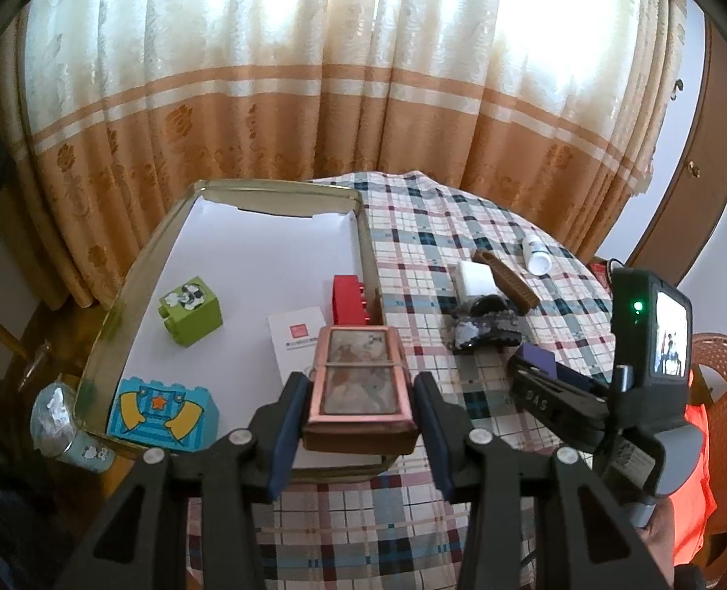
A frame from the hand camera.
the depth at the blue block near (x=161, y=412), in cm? 13.1 cm
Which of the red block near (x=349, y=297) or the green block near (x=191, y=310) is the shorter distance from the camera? The green block
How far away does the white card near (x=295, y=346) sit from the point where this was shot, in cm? 19.1 cm
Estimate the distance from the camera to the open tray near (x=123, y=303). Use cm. 16.8 cm
